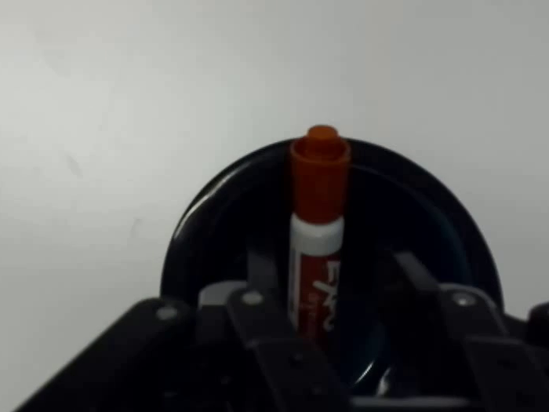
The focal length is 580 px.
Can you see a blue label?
No
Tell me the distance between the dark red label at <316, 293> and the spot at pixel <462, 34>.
Around 7.3 inches.
